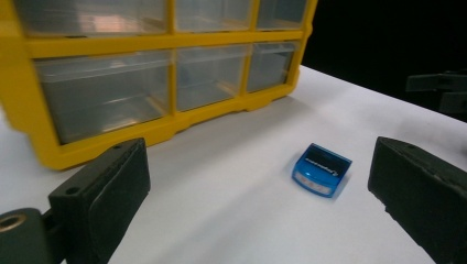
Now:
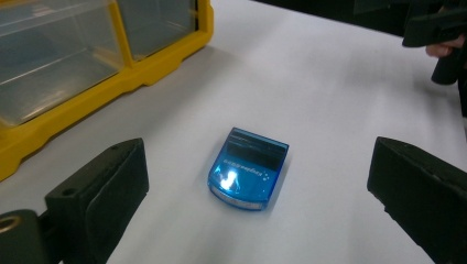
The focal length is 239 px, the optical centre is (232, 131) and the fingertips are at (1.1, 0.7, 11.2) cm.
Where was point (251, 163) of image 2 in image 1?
[324, 165]
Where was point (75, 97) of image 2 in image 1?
[208, 105]
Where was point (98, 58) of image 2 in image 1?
[220, 87]
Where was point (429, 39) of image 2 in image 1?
[458, 107]
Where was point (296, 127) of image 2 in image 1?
[357, 157]
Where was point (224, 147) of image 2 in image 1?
[304, 154]
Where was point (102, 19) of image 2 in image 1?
[235, 64]
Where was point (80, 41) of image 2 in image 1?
[212, 75]
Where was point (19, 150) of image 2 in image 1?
[177, 125]
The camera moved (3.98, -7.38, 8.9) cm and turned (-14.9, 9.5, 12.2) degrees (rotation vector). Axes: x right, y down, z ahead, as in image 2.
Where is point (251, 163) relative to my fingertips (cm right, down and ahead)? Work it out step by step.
Match in image 1: (324, 165)
Lens distortion: small
With the camera's turn undone = (324, 165) rotated by (14.9, -9.5, -12.2) degrees = (280, 87)
Disparity in y = 87 - 163 = -76 px
Pixels from centre = 87 - 131 = -44 px
Depth = (focal length * move down - pixels from centre * move ahead) / disparity = (239 * (-7.38) - (-44) * 8.9) / (-76) = (-1763.82 - (-391.6)) / (-76) = -1372.22 / (-76) = 18.1 cm
Right of the camera = (x - centre x) * depth / focal length = (251 - 232) * 18.1 / 239 = 1.4 cm
Down from the camera = (y - centre y) * depth / focal length = (163 - 131) * 18.1 / 239 = 2.4 cm
From the fingertips = (right, down, depth) - fingertips = (1.4, 2.4, 18.1) - (1.1, 0.7, 11.2) = (0.3, 1.7, 6.9) cm
Would closing now pinch that exact spot? no
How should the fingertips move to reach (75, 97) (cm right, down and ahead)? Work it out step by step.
Match in image 1: (208, 105)
Lens distortion: small
With the camera's turn undone = (208, 105) rotated by (14.9, -9.5, -12.2) degrees = (152, 48)
Disparity in x = 152 - 75 = 77 px
Pixels from centre = 152 - 232 = -80 px
Depth = (focal length * move right - pixels from centre * move ahead) / disparity = (239 * 3.98 - (-80) * 8.9) / 77 = (951.22 - (-712)) / 77 = 1663.22 / 77 = 21.6 cm
Right of the camera = (x - centre x) * depth / focal length = (75 - 232) * 21.6 / 239 = -14.2 cm
Down from the camera = (y - centre y) * depth / focal length = (97 - 131) * 21.6 / 239 = -3.1 cm
From the fingertips = (right, down, depth) - fingertips = (-14.2, -3.1, 21.6) - (1.1, 0.7, 11.2) = (-15.3, -3.8, 10.4) cm
Would closing now pinch that exact spot? no
